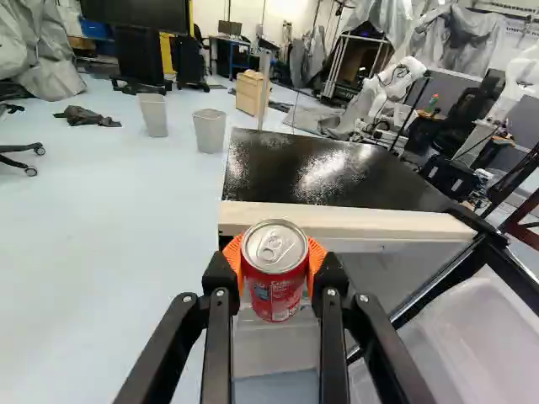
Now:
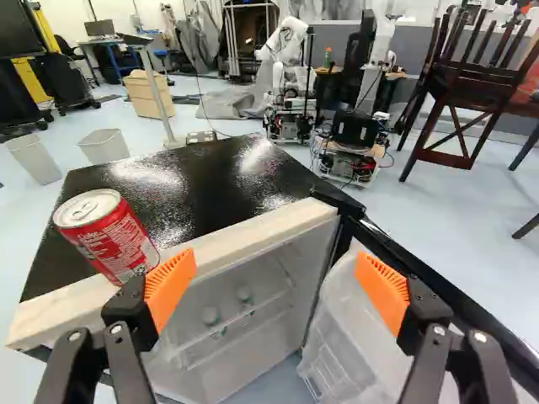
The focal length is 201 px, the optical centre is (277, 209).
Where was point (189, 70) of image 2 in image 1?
[286, 82]
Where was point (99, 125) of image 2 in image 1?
[208, 106]
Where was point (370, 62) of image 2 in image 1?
[486, 119]
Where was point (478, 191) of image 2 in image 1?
out of view
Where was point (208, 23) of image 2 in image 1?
[318, 46]
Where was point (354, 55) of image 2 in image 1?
[465, 108]
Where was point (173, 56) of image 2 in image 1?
[277, 67]
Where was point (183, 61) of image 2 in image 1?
[284, 73]
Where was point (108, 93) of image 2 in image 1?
[217, 83]
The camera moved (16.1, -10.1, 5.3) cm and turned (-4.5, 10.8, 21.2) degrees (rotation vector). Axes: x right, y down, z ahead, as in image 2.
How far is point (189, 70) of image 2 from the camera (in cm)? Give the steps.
Match in image 1: (286, 82)
Lens distortion: small
With the camera's turn undone = (286, 82) rotated by (4.5, -10.8, -21.2) degrees = (194, 68)
Shift in x = 194 − 189 = 5 px, too small to triangulate
Depth ≈ 637.4 cm
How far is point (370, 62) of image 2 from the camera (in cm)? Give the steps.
Match in image 1: (486, 119)
Lens distortion: too large to triangulate
Depth ≈ 146.1 cm
